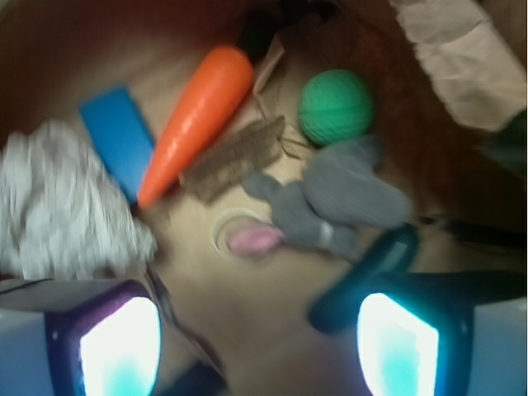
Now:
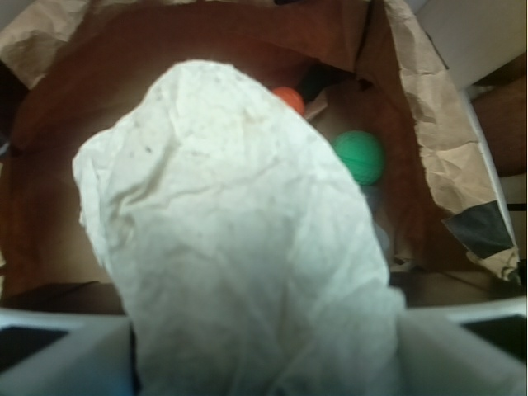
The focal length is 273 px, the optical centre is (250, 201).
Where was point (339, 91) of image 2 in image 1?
[298, 32]
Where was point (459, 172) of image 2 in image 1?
[482, 68]
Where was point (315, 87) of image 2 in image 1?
[267, 36]
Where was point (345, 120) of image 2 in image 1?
[314, 65]
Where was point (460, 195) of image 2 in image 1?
[492, 101]
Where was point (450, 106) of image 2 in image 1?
out of view
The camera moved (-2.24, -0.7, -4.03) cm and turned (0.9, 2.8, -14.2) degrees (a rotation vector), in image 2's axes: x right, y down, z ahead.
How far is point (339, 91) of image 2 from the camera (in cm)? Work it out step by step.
Match in image 1: (298, 32)
Lens distortion: too large to triangulate
Depth: about 20.6 cm
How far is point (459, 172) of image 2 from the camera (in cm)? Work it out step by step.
Match in image 1: (482, 68)
Lens distortion: too large to triangulate
Depth: about 11.2 cm
